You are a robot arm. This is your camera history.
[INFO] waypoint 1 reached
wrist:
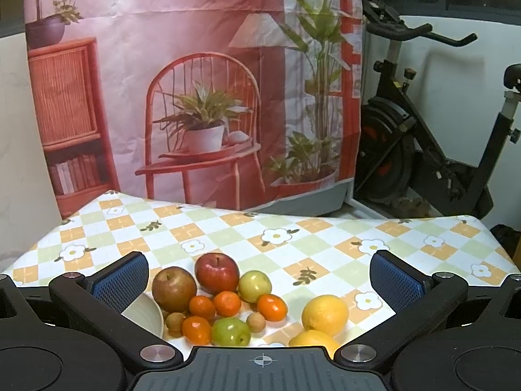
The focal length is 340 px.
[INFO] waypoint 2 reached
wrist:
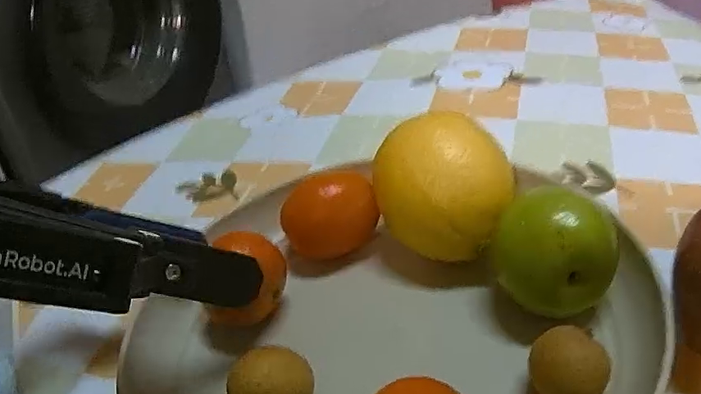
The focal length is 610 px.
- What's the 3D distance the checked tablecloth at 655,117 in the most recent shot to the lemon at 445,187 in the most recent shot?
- Approx. 186 mm.
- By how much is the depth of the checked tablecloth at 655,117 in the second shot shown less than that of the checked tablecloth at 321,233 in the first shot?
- 326 mm.
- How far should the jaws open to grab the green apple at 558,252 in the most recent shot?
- Approx. 45 mm.
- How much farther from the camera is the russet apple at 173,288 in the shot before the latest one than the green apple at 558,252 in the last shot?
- 248 mm.
